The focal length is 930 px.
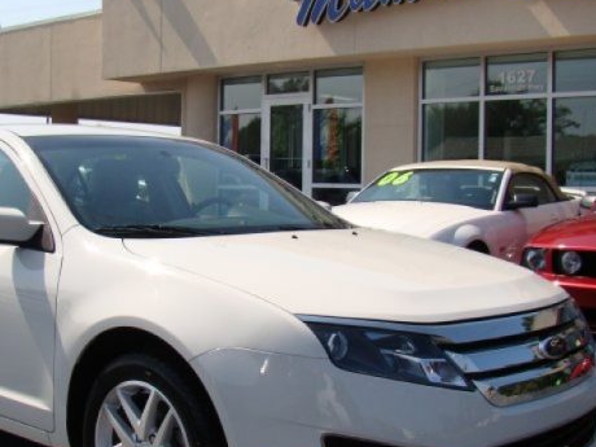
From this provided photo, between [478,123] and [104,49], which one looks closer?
[478,123]

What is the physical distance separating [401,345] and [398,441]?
1.00 ft

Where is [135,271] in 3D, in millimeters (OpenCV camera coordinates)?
(-603, 178, 3404)

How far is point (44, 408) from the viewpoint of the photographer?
3635 millimetres

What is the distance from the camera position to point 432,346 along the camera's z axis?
9.97 ft

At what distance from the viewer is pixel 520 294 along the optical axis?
3.51 m

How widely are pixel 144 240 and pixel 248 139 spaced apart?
1509cm

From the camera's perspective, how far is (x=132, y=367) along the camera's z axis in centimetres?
329

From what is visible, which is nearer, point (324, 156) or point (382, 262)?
point (382, 262)

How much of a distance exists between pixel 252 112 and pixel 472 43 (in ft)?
17.4

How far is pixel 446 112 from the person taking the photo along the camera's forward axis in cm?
1579

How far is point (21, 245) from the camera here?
3778 millimetres

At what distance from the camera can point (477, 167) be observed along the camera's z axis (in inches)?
371

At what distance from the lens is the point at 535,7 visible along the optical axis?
13.9 m

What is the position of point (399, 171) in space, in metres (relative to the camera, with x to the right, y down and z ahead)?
(1.06, -0.54, 9.85)

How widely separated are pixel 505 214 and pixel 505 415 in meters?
5.80

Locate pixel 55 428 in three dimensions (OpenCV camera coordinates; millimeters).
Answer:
(-964, 814, 3607)

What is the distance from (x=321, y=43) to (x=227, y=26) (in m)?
2.28

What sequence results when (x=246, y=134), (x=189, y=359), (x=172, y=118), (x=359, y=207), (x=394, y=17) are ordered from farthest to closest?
(x=172, y=118), (x=246, y=134), (x=394, y=17), (x=359, y=207), (x=189, y=359)

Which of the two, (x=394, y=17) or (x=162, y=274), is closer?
(x=162, y=274)

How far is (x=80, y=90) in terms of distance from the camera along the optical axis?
22721 millimetres

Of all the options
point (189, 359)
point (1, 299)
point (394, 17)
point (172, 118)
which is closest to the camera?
point (189, 359)

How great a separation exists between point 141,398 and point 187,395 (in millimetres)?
330
